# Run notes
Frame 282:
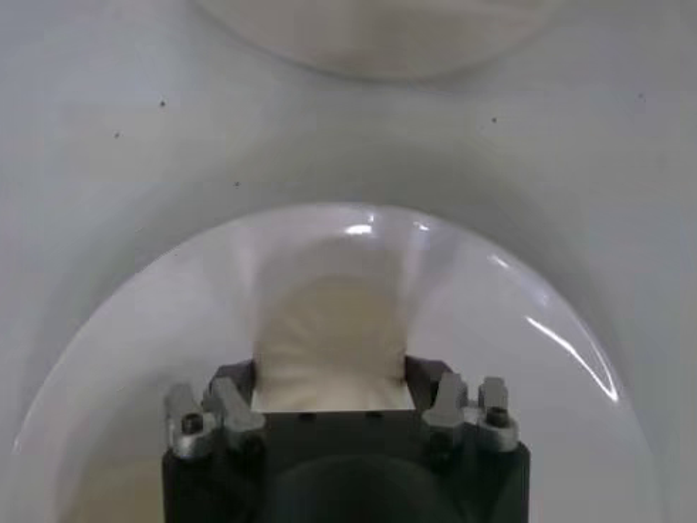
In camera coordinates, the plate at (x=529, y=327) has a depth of 254mm.
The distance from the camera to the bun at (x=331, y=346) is 231mm.
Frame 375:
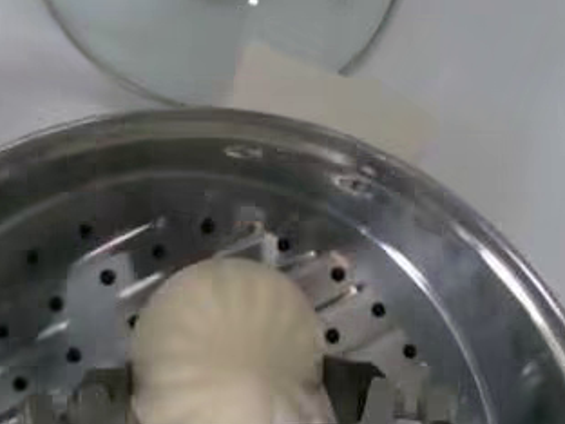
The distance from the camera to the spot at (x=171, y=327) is 230mm.
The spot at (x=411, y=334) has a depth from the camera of 272mm.
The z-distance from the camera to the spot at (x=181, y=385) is 225mm.
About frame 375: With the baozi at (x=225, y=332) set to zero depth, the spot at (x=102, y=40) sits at 190mm.
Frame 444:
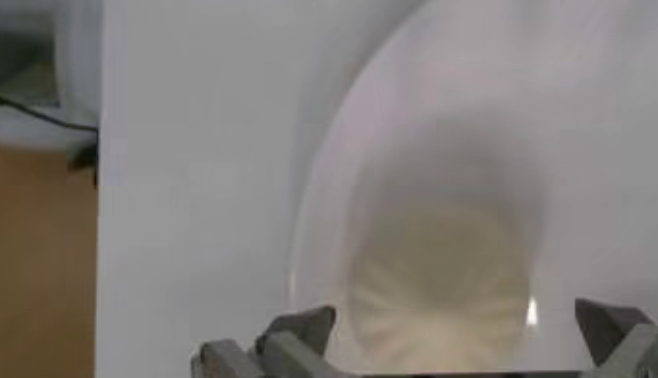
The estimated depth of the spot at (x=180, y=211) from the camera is 320mm.
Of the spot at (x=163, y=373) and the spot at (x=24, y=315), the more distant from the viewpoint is the spot at (x=24, y=315).
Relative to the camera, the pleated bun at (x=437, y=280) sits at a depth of 283mm.
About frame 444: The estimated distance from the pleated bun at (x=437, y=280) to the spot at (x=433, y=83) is 88mm.
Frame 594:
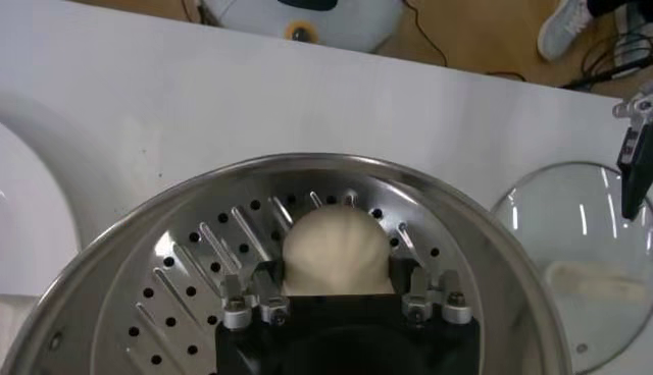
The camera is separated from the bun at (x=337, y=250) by 229mm.
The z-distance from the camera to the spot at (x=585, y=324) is 426mm.
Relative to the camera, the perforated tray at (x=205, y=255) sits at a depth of 225mm.
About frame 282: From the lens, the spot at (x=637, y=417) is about 278mm away.
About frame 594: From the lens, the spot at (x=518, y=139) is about 417mm away.
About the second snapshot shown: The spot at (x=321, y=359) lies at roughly 238mm from the camera.
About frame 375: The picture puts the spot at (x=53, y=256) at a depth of 246mm.
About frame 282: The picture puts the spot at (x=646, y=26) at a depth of 309mm.
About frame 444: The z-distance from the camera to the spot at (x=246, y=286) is 315mm.
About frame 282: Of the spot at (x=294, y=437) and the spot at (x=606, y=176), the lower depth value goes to the spot at (x=294, y=437).
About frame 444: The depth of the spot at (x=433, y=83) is 281mm.
